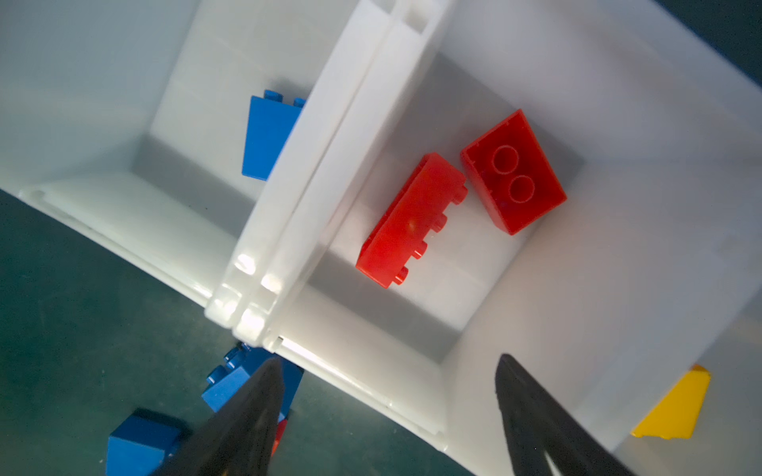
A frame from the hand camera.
Reaching the blue lego at (274, 116) means the fingers travel 5.3 cm to the left, 7.2 cm up and 8.3 cm forward.
Distance from the fingertips to the yellow lego at (670, 420): 17.3 cm.
